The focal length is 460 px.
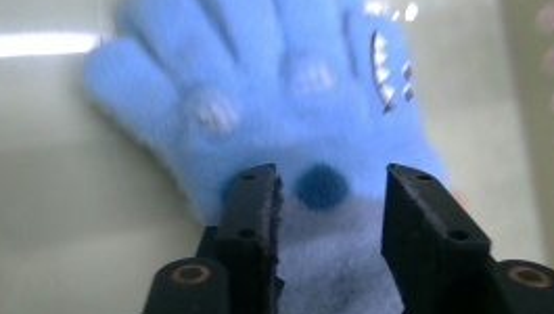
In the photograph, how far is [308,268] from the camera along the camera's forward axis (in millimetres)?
112

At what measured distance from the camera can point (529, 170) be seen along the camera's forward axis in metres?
0.174

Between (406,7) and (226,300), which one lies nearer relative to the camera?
(226,300)

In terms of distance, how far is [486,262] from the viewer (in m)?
0.070

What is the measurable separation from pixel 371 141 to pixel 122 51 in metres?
0.070

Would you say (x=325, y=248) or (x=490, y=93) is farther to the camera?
(x=490, y=93)

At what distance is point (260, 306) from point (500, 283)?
0.037 metres

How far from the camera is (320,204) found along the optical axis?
11.6 centimetres

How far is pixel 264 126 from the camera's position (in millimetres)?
116

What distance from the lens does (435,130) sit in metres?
0.165

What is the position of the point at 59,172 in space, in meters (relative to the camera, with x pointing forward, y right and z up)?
(0.124, -0.058, -0.004)

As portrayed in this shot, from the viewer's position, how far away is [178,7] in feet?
0.395

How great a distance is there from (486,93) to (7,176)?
16.3 centimetres

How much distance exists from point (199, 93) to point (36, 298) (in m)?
0.069

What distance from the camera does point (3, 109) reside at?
120 mm

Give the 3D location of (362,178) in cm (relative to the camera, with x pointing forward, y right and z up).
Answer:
(12.3, 2.3, -0.6)

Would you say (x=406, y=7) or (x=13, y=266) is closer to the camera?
(x=13, y=266)

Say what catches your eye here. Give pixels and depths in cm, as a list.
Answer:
- blue glove (289,101): 12.0 cm
